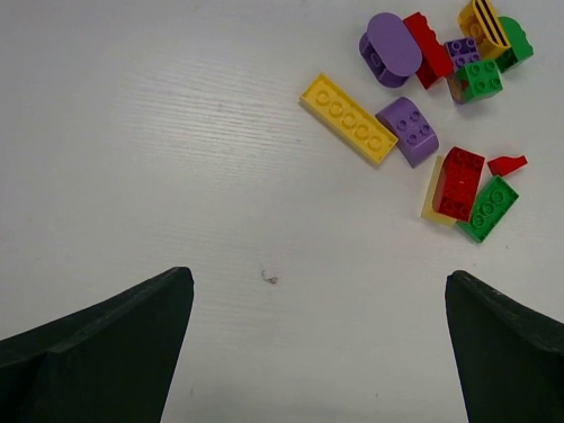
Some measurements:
Input: To bring the red lego located at (438, 64) to the yellow lego located at (330, 104), is the motion to the right or to the left in the image?
Output: left
Input: The gripper's maximum opening is 7.6 centimeters. Is the purple brick located at (418, 143) narrow enough to go between the fingers? True or false?
Output: true
Input: which direction does the yellow lego located at (330, 104) need to be dragged to reach the green brick located at (495, 199), right or left?
Output: right
Input: What should the robot do to move the purple brick located at (418, 143) to where the yellow lego located at (330, 104) is? Give the distances along the camera's left/right, up/down and forward/back. (Unit: cm)
Output: left: 8.1, up: 3.5, back: 0.5
Input: Answer up or down. In the frame, which way is the yellow lego located at (330, 104) from the green brick located at (495, 199)?
Output: up
Input: If the red lego located at (438, 64) were slid to the green brick located at (495, 199), which way would it move in the image, down or up?
Output: down
